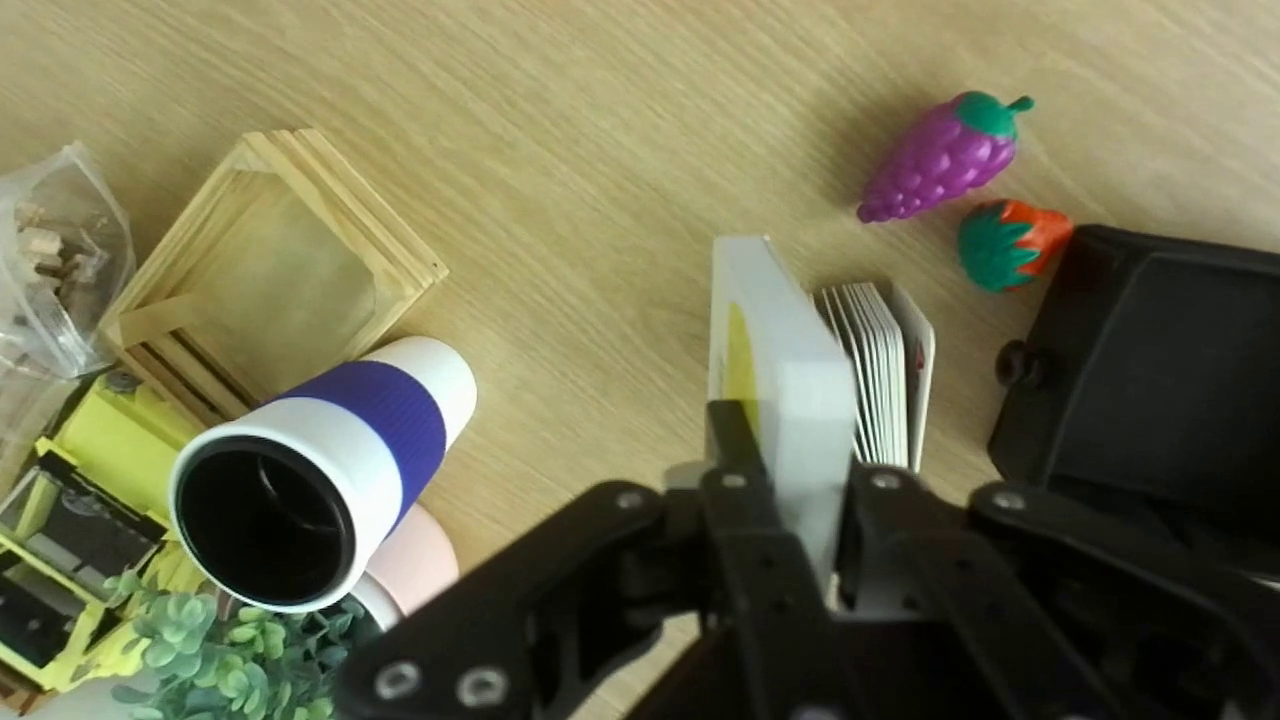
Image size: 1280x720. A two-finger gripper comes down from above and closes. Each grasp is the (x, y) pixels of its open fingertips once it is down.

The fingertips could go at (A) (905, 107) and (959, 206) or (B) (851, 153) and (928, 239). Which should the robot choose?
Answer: A

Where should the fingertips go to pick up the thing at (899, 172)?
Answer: [[846, 171], [1023, 143]]

